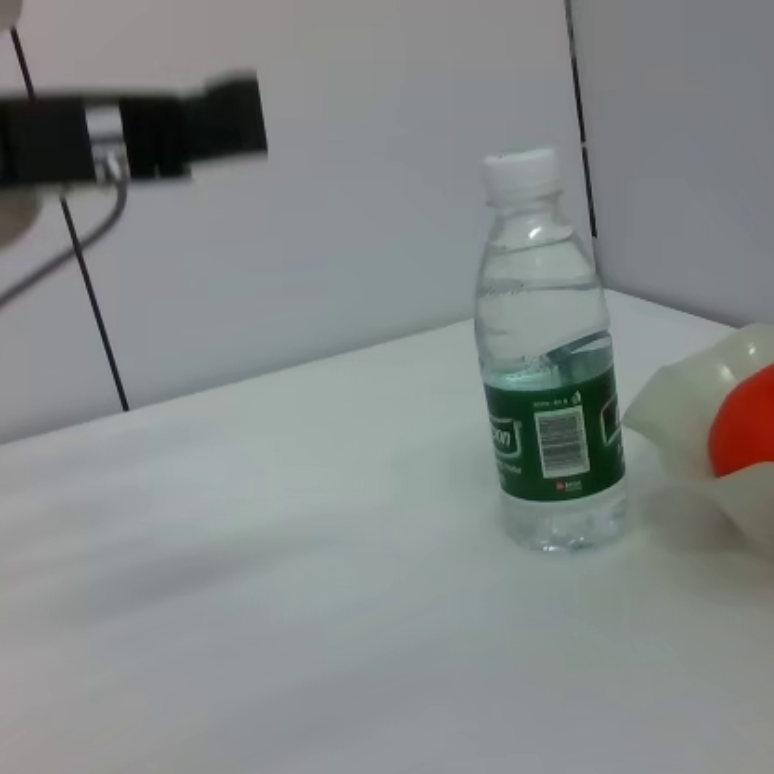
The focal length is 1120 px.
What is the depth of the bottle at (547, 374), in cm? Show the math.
Physical span ≈ 17.8 cm
Edges: (520, 153), (569, 550)
Span in pixels = √((569 − 520)² + (550 − 153)²) = 400 px
Distance = focal length × physical span ÷ span in pixels = 1120 × 17.8 ÷ 400 = 49.8 cm
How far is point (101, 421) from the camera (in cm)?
83.4
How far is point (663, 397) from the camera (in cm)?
54.6
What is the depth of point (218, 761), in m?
0.41
